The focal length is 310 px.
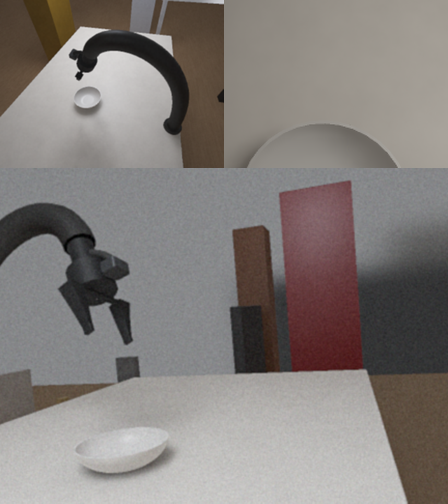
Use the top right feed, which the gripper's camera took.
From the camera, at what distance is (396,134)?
1.115 feet

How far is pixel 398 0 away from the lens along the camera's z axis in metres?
0.403

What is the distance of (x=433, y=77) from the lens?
0.368 metres

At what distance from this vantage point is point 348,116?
1.126ft

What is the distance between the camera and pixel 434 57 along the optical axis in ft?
1.239

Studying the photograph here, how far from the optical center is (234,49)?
0.360 metres

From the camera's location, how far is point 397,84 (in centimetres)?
36.1

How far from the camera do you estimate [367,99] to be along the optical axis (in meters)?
0.352
